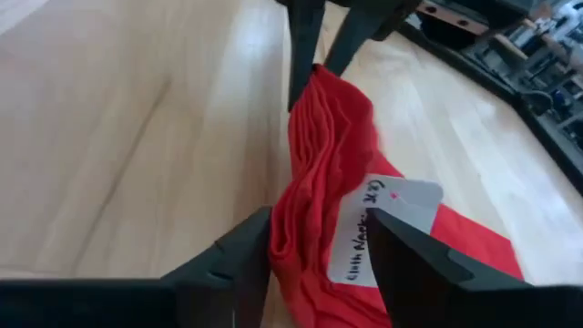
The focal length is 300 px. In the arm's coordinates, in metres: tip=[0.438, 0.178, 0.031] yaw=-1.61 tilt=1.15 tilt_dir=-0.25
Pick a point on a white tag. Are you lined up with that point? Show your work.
White tag: at (353, 239)
Spot straight below the gripper: (320, 215)
Gap right in the picture ≈ 0.011 m
Gap up in the picture ≈ -0.009 m
Picture right, in the arm's axes = (cos(yaw), sin(yaw)) = (cos(-1.61), sin(-1.61)) = (-0.039, -0.999)
Picture up, in the arm's axes = (-sin(yaw), cos(yaw)) = (0.999, -0.039)
Move = gap right · picture right + gap up · picture up = 0.011 · (-0.039, -0.999) + (-0.009) · (0.999, -0.039) = (-0.009, -0.011) m
Target = tip + move = (0.438, 0.178) + (-0.009, -0.011) = (0.429, 0.167) m
Length of the move = √((-0.009)² + (-0.011)²) = 0.014 m
Lined up (within 0.02 m)? 0.014 < 0.02, so yes
